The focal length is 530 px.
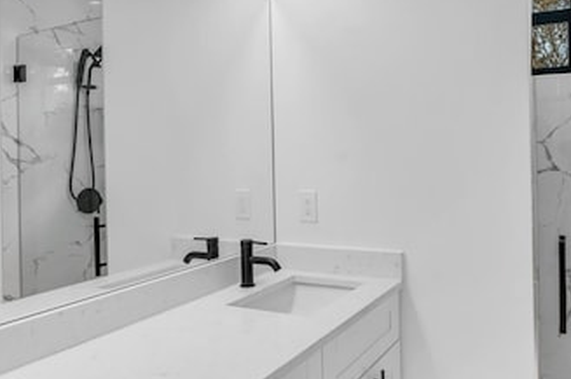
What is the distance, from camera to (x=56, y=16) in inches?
54.2

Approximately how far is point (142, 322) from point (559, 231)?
164 centimetres

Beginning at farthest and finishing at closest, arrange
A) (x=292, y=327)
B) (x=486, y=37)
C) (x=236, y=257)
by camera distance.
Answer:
1. (x=236, y=257)
2. (x=486, y=37)
3. (x=292, y=327)

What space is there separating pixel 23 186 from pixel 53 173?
101 millimetres

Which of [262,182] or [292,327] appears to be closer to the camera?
[292,327]

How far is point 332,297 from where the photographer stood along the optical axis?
1914 millimetres

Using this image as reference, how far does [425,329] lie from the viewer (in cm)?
186

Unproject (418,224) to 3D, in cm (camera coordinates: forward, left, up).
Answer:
(185, -47, -12)

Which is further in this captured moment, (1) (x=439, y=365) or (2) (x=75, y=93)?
(1) (x=439, y=365)

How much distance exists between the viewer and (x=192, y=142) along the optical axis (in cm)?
189

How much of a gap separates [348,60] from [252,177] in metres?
0.57

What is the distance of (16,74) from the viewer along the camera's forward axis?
1.27 m

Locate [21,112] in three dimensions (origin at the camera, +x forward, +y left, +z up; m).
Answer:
(1.29, 0.60, 0.18)

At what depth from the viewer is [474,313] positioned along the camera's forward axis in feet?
5.83

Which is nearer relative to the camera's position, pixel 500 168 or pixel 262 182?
pixel 500 168

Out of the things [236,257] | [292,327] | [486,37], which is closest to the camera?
[292,327]

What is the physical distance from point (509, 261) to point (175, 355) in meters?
1.08

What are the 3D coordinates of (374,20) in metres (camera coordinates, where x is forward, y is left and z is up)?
(1.86, -0.32, 0.61)

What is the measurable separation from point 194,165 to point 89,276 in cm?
55

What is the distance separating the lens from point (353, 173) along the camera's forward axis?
195 centimetres

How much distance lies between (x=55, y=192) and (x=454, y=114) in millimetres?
1233

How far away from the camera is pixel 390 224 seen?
190 cm

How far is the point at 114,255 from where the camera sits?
1.57 metres
